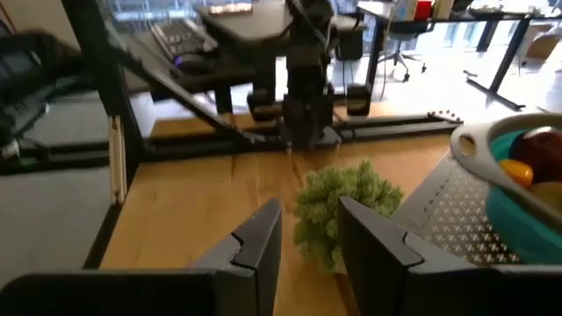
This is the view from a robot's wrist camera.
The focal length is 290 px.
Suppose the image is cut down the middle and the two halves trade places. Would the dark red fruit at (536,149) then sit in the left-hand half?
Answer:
Yes
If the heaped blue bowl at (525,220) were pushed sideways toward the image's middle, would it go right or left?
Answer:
Left
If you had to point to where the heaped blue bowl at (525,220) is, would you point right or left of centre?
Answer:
Right
